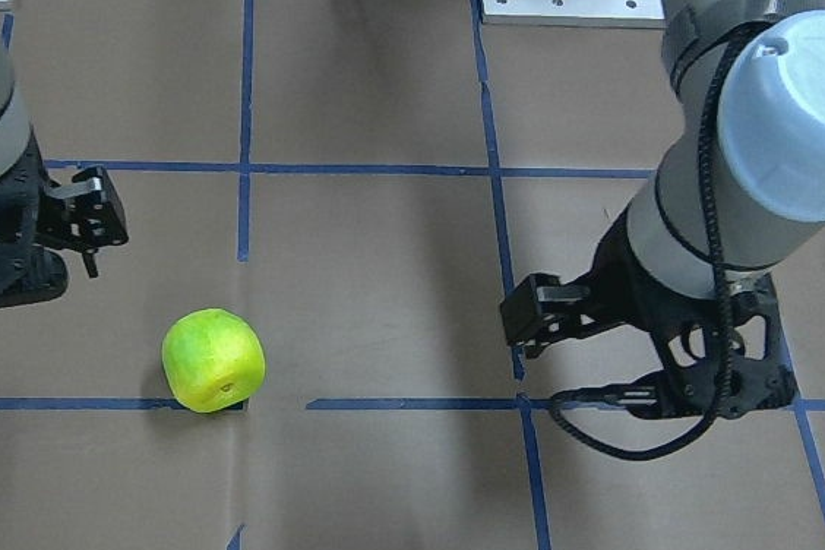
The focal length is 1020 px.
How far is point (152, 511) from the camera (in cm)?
80.1
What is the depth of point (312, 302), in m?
0.903
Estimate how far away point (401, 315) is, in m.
0.900
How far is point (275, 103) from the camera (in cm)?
100.8
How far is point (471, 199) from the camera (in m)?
0.966
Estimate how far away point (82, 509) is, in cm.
80.3
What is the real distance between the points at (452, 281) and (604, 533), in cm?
25.0
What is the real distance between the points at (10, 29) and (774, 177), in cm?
82.7
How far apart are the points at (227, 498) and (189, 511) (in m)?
0.031
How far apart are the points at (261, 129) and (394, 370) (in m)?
0.280
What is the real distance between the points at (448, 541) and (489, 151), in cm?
38.2
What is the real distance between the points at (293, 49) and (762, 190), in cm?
68.1
